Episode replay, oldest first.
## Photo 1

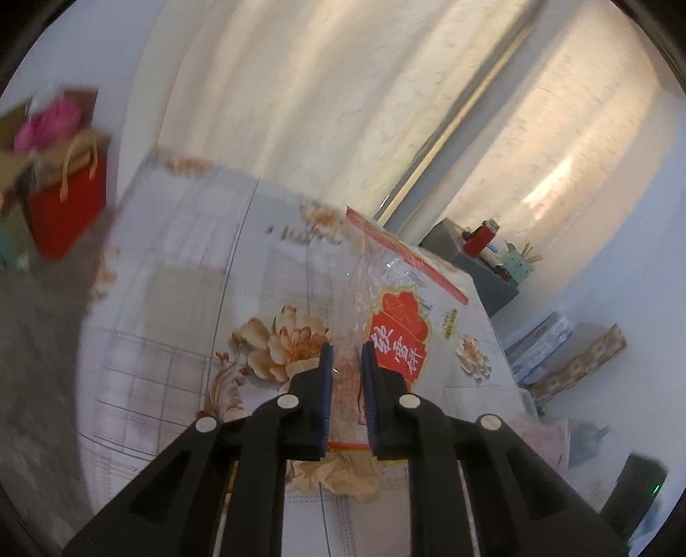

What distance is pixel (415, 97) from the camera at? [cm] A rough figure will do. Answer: Roughly 78 cm from the viewpoint.
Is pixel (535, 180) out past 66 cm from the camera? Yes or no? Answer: Yes
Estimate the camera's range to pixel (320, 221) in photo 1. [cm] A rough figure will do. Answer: 45 cm, roughly.
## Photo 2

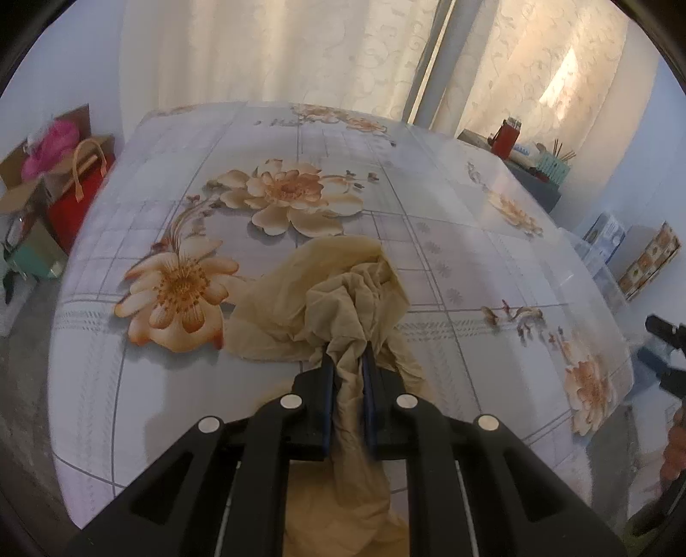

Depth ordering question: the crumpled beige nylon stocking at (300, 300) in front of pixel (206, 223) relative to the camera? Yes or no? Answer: Yes
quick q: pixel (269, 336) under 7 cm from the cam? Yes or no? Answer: No
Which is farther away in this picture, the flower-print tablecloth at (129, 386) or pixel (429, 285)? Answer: Pixel (429, 285).
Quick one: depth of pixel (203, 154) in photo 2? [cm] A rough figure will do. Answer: Approximately 23 cm.
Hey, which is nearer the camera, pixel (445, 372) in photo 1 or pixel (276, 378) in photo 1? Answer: Pixel (276, 378) in photo 1, I think.
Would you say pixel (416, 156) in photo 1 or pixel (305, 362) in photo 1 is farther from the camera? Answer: Pixel (416, 156) in photo 1 is more distant.
